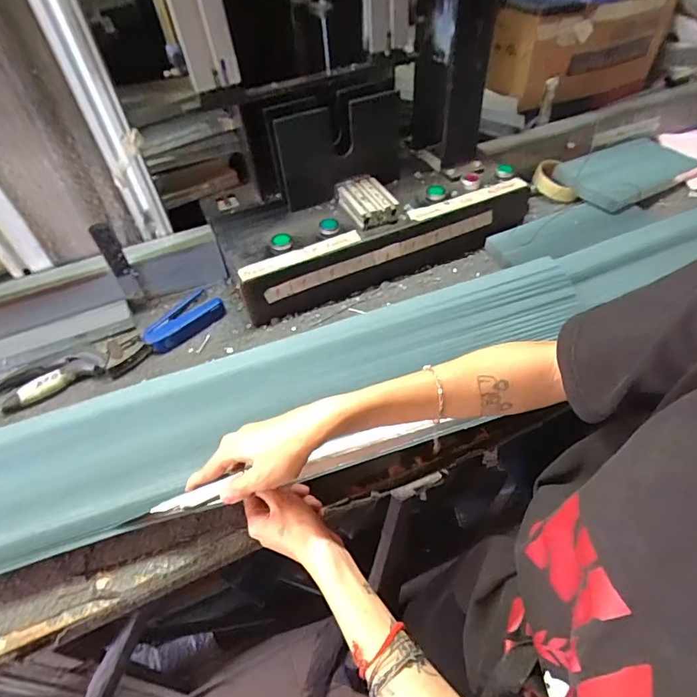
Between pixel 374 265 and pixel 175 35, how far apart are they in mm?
349

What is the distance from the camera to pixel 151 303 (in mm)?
706

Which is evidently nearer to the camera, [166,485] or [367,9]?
[166,485]

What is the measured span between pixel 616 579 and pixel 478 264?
21.90 inches

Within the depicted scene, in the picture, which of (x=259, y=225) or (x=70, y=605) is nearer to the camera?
(x=70, y=605)

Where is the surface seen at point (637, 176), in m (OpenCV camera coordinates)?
(0.483, -0.285, 0.790)

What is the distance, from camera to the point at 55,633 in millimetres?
433

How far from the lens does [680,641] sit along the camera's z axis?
19.6 cm

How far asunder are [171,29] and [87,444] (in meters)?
0.454

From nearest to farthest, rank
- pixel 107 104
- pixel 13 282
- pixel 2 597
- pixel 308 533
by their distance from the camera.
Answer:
pixel 308 533 → pixel 2 597 → pixel 107 104 → pixel 13 282

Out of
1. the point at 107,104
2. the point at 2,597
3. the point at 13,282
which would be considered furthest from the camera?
the point at 13,282

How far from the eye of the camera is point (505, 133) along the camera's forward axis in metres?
0.797

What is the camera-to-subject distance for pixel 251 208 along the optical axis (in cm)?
73.4

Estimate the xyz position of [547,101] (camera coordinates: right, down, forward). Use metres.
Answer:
(0.331, -0.408, 0.795)

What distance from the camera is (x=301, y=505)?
44.2cm

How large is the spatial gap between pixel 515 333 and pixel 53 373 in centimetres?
56.8

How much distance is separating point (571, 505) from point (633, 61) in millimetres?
922

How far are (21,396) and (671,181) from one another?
1.013m

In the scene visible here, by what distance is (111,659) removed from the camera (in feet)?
2.345

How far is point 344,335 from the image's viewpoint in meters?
0.573

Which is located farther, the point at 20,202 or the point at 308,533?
the point at 20,202

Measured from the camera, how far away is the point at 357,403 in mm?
384

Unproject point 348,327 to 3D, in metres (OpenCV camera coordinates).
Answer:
(0.001, -0.025, 0.586)
